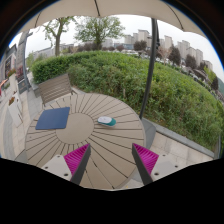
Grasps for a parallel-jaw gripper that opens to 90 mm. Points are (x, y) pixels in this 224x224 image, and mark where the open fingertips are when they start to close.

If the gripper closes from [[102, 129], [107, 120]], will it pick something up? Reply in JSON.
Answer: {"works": false, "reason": "finger_hits_object"}

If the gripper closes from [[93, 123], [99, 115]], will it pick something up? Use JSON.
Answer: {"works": false, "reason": "misses"}

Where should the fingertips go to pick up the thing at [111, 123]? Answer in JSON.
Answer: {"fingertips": [[107, 129], [116, 119]]}

